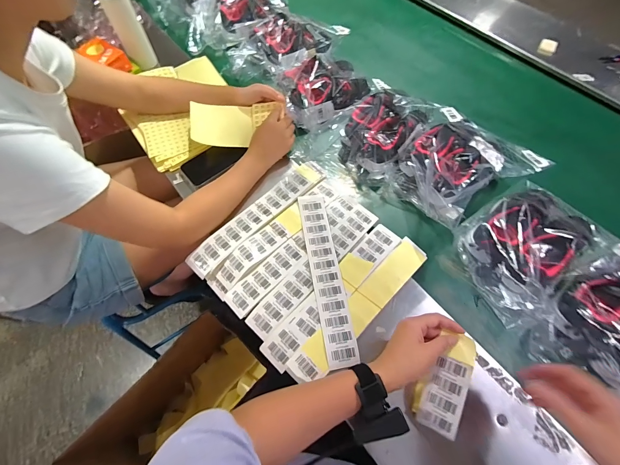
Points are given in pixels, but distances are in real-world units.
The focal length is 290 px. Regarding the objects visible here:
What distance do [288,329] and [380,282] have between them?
6.89 inches

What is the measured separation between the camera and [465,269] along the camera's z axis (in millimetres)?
550

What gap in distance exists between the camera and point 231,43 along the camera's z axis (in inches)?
34.03

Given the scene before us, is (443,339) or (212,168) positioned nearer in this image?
(443,339)

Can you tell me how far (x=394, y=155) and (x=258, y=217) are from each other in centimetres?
33.0

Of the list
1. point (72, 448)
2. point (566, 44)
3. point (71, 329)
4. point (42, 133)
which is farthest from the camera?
point (71, 329)

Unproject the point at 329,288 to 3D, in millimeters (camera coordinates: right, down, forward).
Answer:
(33, 96, 506)

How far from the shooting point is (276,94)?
67.1 centimetres

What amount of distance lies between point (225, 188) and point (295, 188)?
13.7cm

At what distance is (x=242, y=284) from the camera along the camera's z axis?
0.518 m

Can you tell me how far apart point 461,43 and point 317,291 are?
2.975 feet

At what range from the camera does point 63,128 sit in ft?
1.519

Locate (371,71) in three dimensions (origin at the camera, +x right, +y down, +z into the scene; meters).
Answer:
(0.183, -0.480, 0.878)

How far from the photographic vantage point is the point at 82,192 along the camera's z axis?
1.264 feet

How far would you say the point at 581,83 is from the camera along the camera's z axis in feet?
2.574

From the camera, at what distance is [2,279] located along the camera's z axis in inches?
19.94

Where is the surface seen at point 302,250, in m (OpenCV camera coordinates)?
(-0.014, 0.033, 0.549)

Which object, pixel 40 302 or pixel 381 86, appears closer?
pixel 40 302

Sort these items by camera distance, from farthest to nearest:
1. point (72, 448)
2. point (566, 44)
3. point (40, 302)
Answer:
point (566, 44) → point (72, 448) → point (40, 302)

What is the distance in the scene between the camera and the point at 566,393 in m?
0.337

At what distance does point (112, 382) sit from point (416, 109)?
1280 mm

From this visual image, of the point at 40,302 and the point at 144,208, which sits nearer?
the point at 144,208

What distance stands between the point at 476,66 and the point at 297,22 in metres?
0.535
